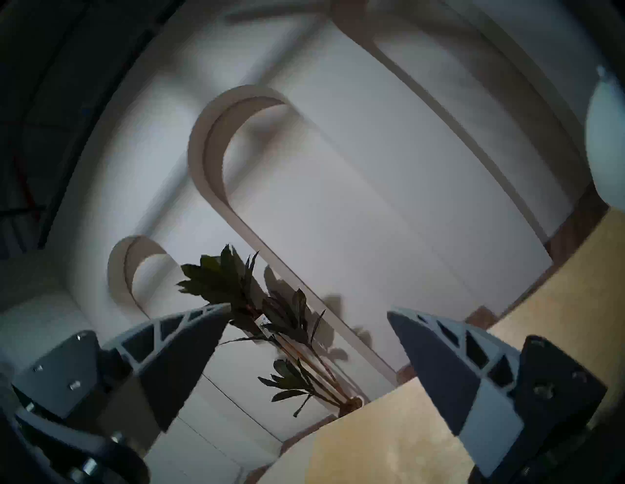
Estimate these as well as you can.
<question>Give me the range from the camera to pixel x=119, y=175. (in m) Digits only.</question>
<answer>1.58</answer>
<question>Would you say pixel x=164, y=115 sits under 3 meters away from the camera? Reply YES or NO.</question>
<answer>YES</answer>
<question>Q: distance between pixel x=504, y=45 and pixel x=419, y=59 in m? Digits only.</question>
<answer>0.60</answer>
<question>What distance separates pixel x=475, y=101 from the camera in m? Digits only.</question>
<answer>1.28</answer>
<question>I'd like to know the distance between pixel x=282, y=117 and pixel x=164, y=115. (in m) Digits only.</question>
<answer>0.81</answer>
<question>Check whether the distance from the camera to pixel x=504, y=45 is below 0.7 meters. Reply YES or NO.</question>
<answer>NO</answer>
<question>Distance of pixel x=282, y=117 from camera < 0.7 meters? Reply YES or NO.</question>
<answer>NO</answer>
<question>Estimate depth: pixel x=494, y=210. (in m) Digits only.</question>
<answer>1.22</answer>
